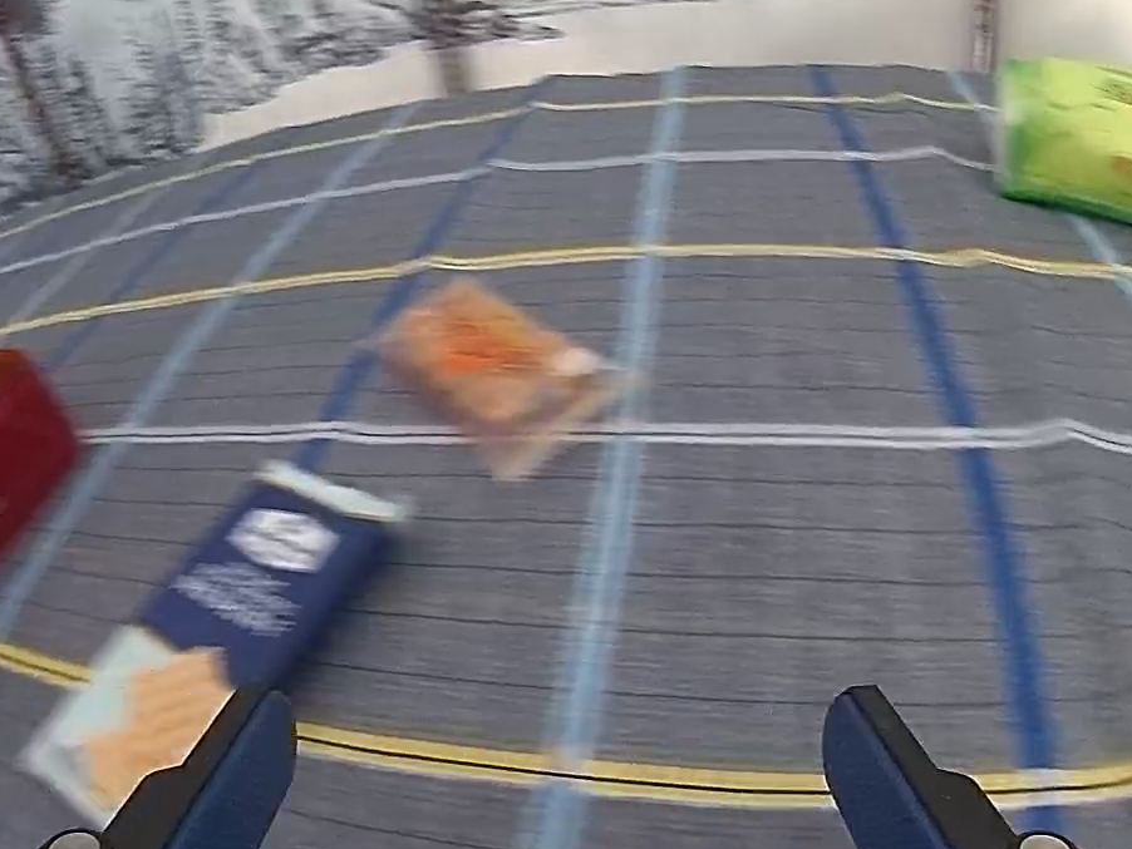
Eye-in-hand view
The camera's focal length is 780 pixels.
is the orange snack packet seen at (x=497, y=366) thinner than 20 mm across
Answer yes or no.
Answer: No
Looking at this photo, what's the depth of the green packet seen at (x=1125, y=153)? Answer in a sentence.
Answer: It's about 257 mm away.
Given the navy-and-pale biscuit packet seen at (x=234, y=623) and the orange snack packet seen at (x=497, y=366), return the one farther from the camera. Answer in a sentence.
Answer: The orange snack packet is further away.
How far apart are the green packet seen at (x=1125, y=153) and the orange snack packet seen at (x=497, y=366) in real space, point to point? Tell me briefly.
Answer: Approximately 300 mm.
